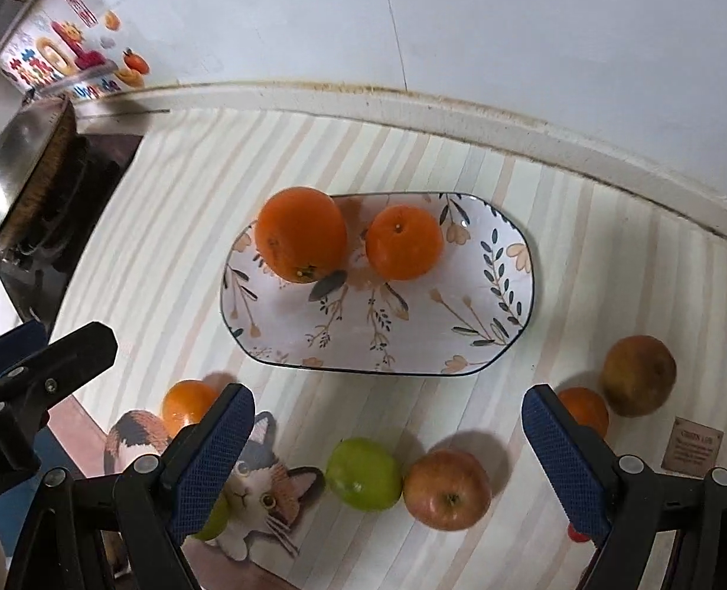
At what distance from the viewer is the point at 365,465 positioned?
237 millimetres

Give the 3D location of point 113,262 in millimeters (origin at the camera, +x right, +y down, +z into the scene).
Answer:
(-351, -43, 424)

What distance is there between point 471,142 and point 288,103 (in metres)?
0.227

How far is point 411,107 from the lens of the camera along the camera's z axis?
33.6 cm

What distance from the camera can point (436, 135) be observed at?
36.2 centimetres

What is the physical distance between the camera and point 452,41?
24.6cm

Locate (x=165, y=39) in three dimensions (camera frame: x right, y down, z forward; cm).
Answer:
(-27.2, -33.6, 34.4)

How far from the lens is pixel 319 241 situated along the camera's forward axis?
0.898 ft

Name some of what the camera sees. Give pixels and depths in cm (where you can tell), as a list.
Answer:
- smaller orange (404,241): 27.2 cm
- floral plate (449,324): 29.1 cm
- red apple (447,488): 20.8 cm
- brownish fruit (639,374): 20.1 cm
- lidded wok (15,176)

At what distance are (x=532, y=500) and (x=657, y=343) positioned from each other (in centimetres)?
15.8

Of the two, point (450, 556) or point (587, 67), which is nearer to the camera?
point (587, 67)

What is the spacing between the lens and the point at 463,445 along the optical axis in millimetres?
267

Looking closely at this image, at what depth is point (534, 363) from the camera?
0.272 m

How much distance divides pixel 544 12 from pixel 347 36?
18.2cm

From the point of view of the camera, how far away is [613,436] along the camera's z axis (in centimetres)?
23.6

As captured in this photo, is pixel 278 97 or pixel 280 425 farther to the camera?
pixel 278 97

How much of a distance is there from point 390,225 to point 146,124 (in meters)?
0.528

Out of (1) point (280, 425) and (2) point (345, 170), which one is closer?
(1) point (280, 425)
